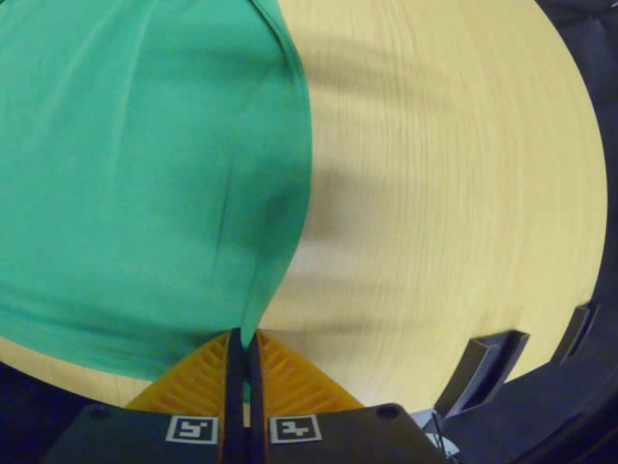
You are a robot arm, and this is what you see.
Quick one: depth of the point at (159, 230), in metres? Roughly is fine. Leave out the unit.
0.12
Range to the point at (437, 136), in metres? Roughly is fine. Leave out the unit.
0.15
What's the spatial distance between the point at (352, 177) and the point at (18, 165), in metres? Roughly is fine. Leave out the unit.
0.18
